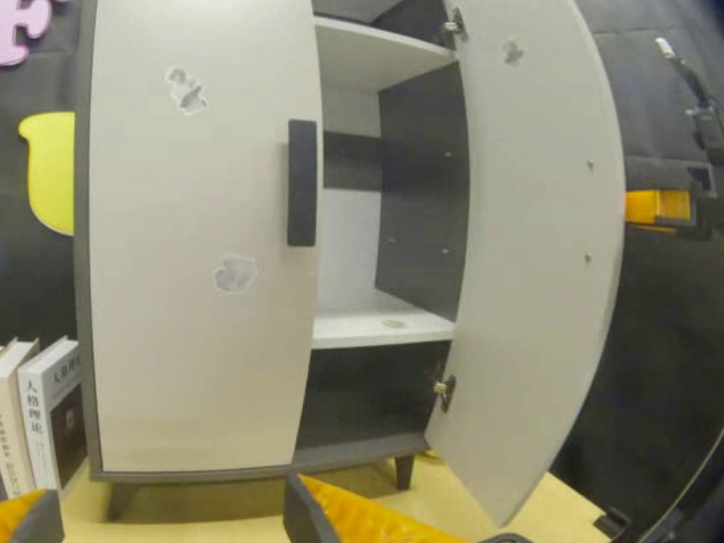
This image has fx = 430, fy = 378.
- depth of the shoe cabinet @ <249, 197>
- The camera is separated from the shoe cabinet @ <249, 197> by 17.8 in.
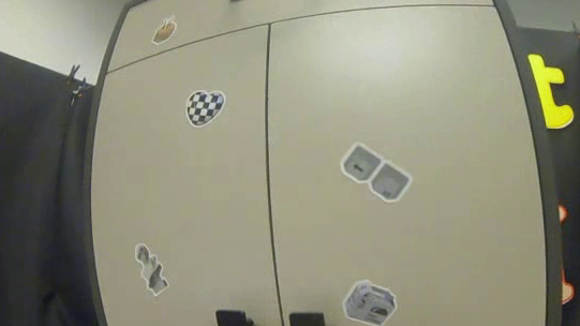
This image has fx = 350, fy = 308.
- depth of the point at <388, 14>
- The camera is separated from the point at <388, 14> by 12.7 in.
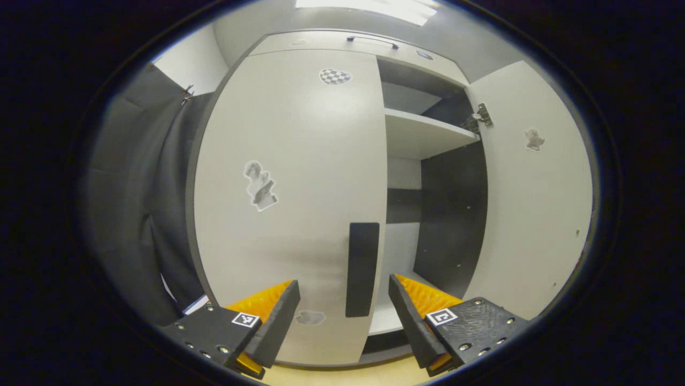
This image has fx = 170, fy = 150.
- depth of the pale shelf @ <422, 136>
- The camera is separated from the pale shelf @ <422, 136> by 12.1 in.
